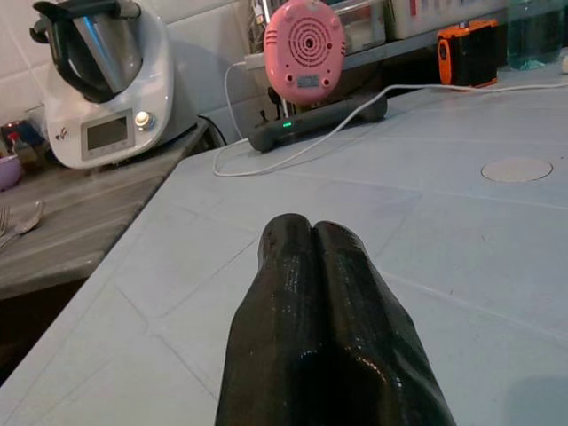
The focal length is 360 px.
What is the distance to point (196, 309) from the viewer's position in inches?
9.22

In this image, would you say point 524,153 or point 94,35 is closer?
point 524,153

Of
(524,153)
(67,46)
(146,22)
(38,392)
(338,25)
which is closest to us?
(38,392)

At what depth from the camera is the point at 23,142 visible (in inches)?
35.19

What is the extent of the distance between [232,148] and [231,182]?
169 millimetres

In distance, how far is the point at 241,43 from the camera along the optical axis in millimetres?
896

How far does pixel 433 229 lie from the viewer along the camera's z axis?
9.53 inches

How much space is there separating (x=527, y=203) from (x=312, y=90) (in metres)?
0.381

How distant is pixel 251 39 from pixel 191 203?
20.69 inches

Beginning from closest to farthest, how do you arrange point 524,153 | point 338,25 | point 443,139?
point 524,153 → point 443,139 → point 338,25

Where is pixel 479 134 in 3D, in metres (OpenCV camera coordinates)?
(0.195, -0.081, 0.366)

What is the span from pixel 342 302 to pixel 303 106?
0.544 m

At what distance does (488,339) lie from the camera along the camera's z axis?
0.518ft

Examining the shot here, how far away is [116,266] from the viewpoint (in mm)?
326

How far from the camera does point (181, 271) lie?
28.5 cm

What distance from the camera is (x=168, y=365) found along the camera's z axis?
7.76 inches

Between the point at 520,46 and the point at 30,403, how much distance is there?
69.6 centimetres

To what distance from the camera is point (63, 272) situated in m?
0.350

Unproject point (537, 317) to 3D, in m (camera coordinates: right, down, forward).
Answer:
(0.112, 0.047, 0.161)

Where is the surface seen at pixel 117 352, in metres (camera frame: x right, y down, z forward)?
(-0.106, 0.085, 0.218)

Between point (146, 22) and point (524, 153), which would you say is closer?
point (524, 153)

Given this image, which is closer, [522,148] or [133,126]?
[522,148]

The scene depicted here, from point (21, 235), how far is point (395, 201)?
48.9 centimetres
